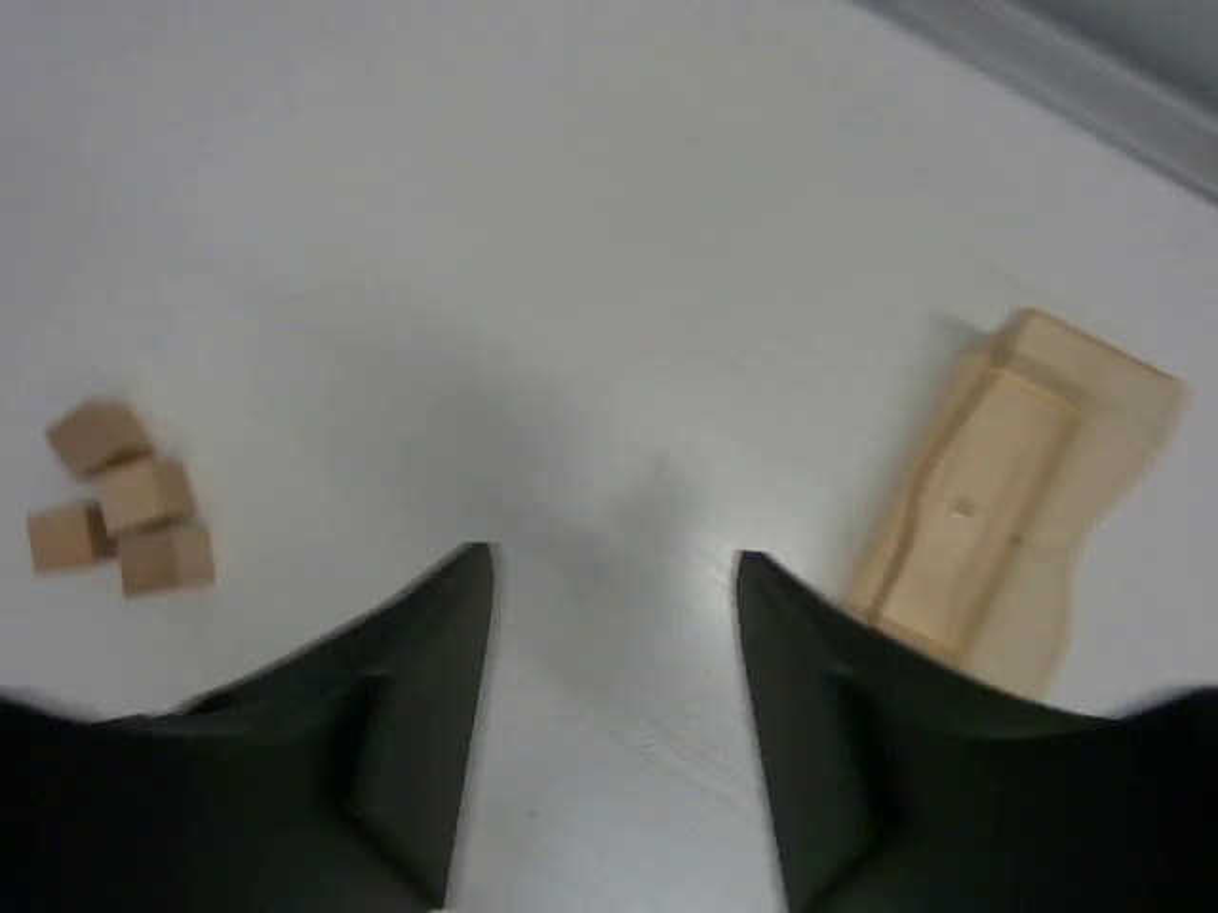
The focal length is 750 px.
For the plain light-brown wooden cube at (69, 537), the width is 4 cm.
